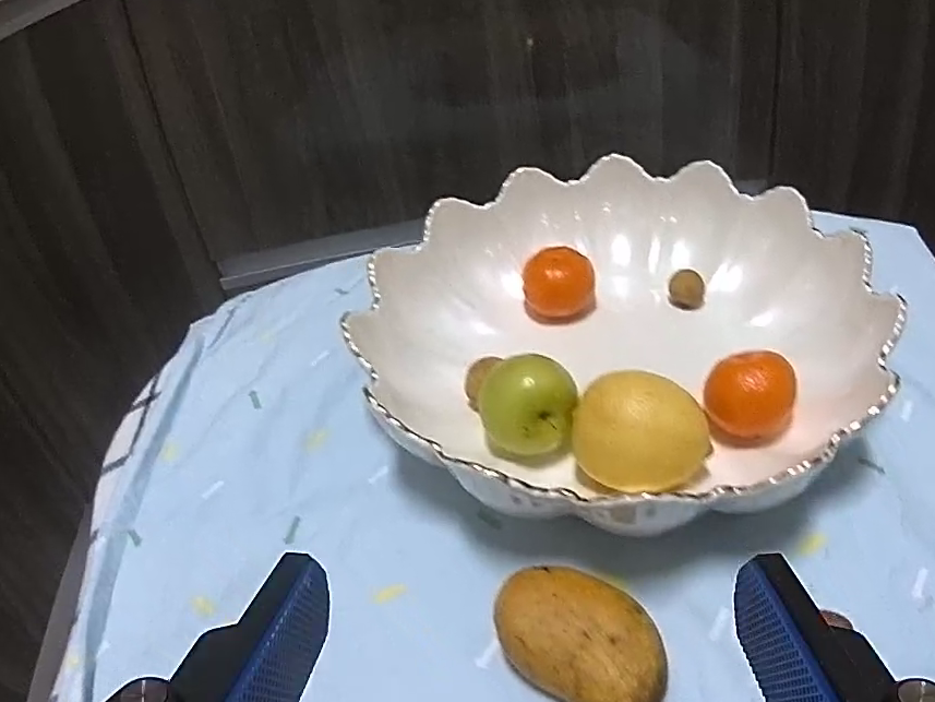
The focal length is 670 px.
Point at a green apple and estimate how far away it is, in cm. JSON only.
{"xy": [529, 396], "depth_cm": 30.5}
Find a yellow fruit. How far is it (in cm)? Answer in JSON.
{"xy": [638, 426], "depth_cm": 27.6}
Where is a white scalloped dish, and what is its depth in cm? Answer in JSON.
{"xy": [790, 288], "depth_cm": 37.5}
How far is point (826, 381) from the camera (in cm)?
32.4
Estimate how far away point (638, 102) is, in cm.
57.2
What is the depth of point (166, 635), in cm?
26.5
